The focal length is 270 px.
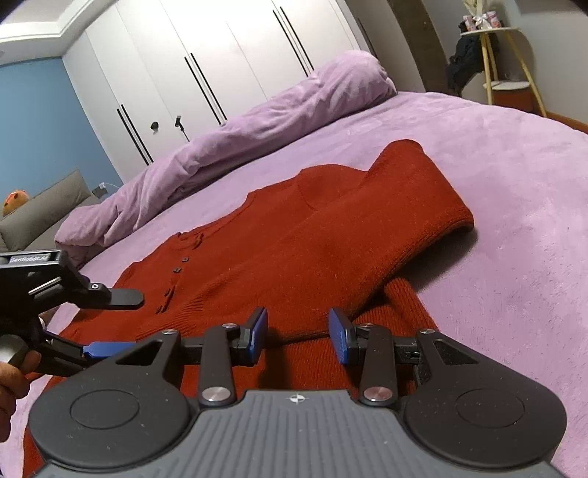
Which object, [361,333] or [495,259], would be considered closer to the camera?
[361,333]

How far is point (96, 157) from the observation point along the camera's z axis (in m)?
1.91

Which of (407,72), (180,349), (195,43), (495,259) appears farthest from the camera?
(407,72)

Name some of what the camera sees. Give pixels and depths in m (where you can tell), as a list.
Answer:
- rolled lilac duvet [238, 128]: 0.776 m
- small shelf stand [510, 63]
- rust-red knit cardigan [311, 234]
- lilac bed [515, 227]: 0.135 m
- grey sofa [44, 209]

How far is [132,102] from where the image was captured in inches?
70.79

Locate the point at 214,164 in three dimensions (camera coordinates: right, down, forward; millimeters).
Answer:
(-272, -277, 842)

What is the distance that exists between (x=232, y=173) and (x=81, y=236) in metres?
0.76

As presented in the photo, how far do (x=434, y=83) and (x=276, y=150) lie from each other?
2871 millimetres

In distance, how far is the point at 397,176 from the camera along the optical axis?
0.20 meters

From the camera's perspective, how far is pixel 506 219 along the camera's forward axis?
0.14 meters

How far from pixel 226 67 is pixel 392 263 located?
218.7cm

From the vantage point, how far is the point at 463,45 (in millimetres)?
1340

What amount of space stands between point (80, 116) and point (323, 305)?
291.2 centimetres

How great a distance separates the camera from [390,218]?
0.16 metres

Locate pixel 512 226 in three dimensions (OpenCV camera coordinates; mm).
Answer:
(139, -15, 138)

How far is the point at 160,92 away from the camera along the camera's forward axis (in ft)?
5.83

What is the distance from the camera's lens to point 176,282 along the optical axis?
1.021ft
